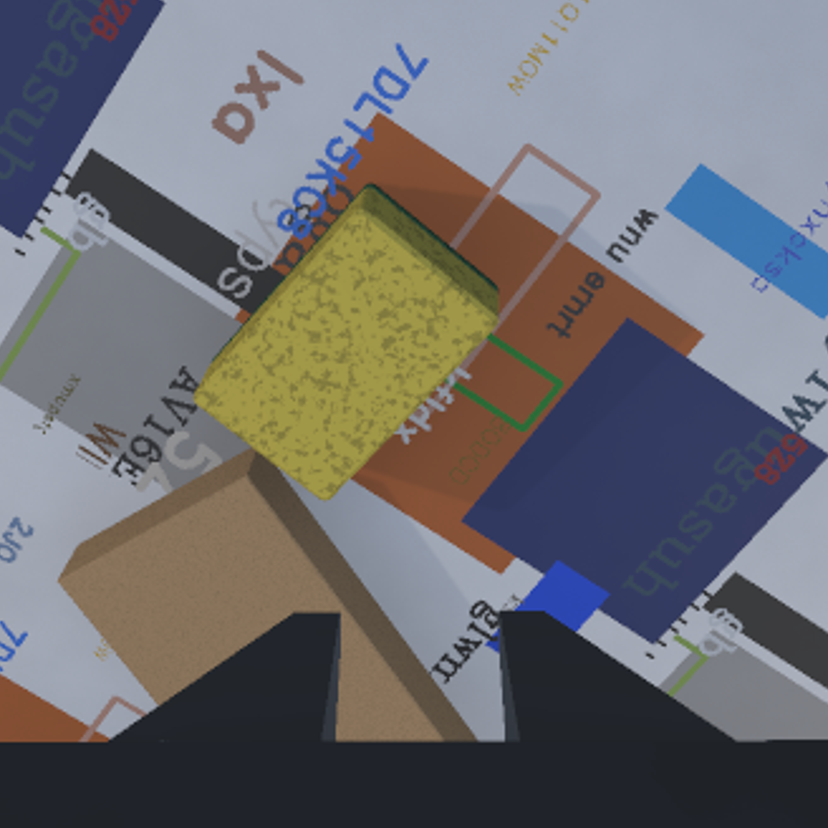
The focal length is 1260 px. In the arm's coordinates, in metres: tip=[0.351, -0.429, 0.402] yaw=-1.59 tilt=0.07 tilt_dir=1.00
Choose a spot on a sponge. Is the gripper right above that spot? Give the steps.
Sponge: pixel (349, 344)
Where the gripper would land: (469, 113)
Offset right in the image ≈ -0.044 m
Offset up in the image ≈ -0.081 m
Image right, in the arm's axes = (cos(yaw), sin(yaw)) = (cos(-1.59), sin(-1.59)) = (-0.019, -1.000)
Image up, in the arm's axes = (-sin(yaw), cos(yaw)) = (1.000, -0.019)
Move = offset right · image right + offset up · image up = -0.044 · (-0.019, -1.000) + (-0.081) · (1.000, -0.019) = (-0.080, 0.046) m
New position = tip + move = (0.351, -0.429) + (-0.080, 0.046) = (0.271, -0.383) m
Distance to move = √((-0.080)² + 0.046²) = 0.092 m
Lined up (within 0.02 m)? 0.092 ≥ 0.02, so no
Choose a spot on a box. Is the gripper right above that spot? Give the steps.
Box: pixel (241, 581)
Where the gripper would land: (469, 113)
Offset right in the image ≈ -0.093 m
Offset up in the image ≈ -0.192 m
Image right, in the arm's axes = (cos(yaw), sin(yaw)) = (cos(-1.59), sin(-1.59)) = (-0.019, -1.000)
Image up, in the arm's axes = (-sin(yaw), cos(yaw)) = (1.000, -0.019)
Move = offset right · image right + offset up · image up = -0.093 · (-0.019, -1.000) + (-0.192) · (1.000, -0.019) = (-0.190, 0.097) m
New position = tip + move = (0.351, -0.429) + (-0.190, 0.097) = (0.161, -0.332) m
Distance to move = √((-0.190)² + 0.097²) = 0.213 m
Lined up (within 0.02 m)? 0.213 ≥ 0.02, so no
